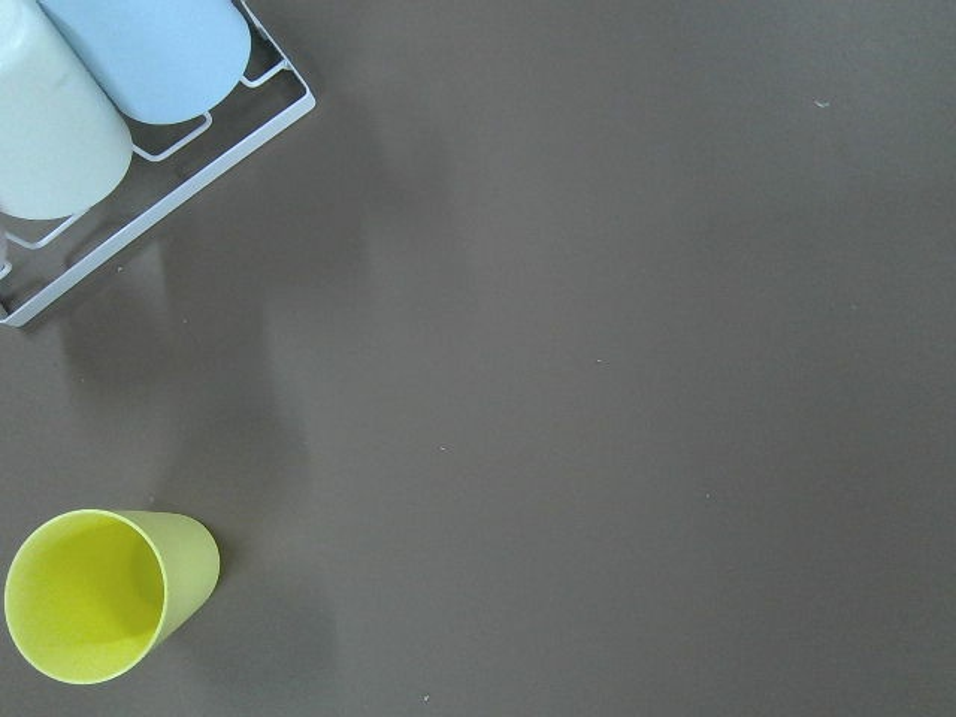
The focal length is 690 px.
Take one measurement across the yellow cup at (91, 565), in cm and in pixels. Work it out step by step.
Real size ≈ 7.6 cm
Edges: (52, 520), (160, 644)
Size in pixels = √((160 − 52)² + (644 − 520)²) = 164 px
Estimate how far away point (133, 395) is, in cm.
40.5
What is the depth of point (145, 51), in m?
0.301
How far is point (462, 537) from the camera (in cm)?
38.6
